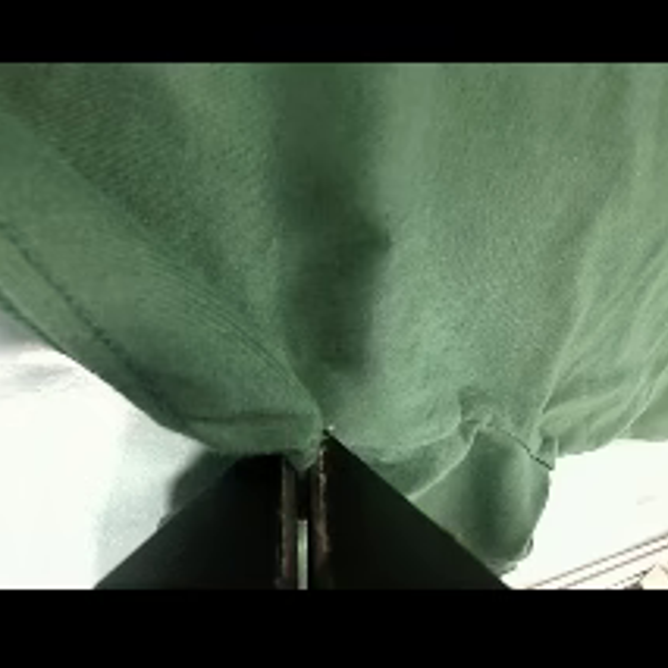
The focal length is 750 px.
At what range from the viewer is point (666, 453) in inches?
17.14

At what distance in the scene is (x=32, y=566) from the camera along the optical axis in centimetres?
17.5

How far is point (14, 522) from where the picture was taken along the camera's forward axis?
0.16 m

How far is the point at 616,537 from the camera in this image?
479 mm

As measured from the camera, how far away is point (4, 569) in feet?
0.56

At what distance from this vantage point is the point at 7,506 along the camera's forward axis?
0.16m

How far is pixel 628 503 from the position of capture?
45.0 centimetres
